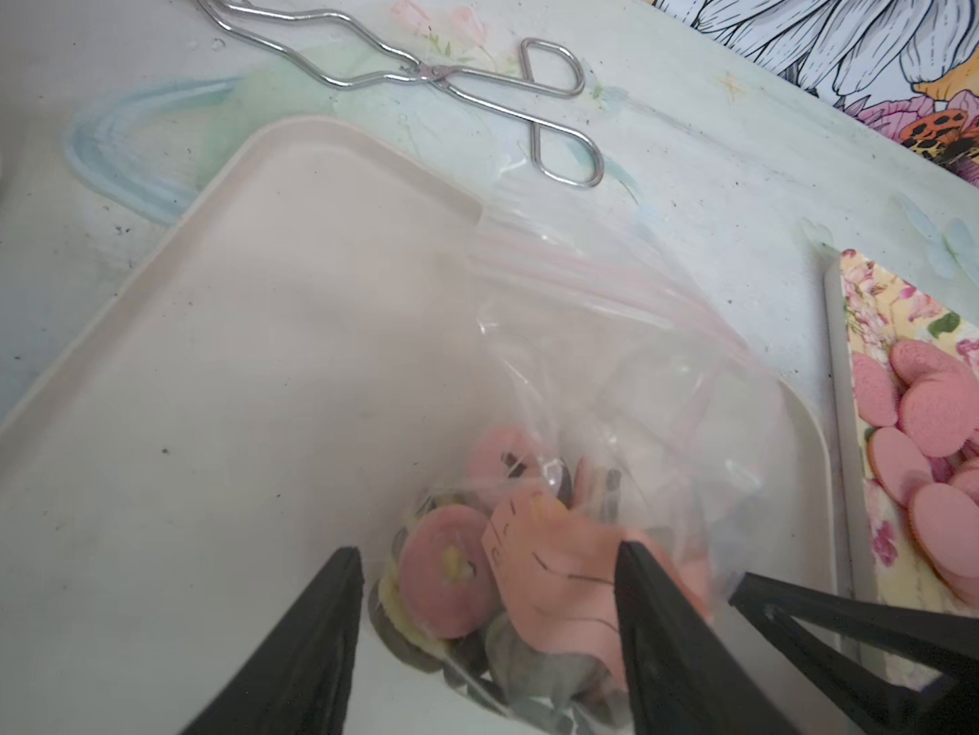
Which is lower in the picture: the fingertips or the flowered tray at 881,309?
the fingertips
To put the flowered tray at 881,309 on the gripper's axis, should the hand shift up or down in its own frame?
down
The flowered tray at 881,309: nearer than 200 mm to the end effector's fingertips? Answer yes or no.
no
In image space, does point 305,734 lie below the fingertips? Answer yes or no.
yes
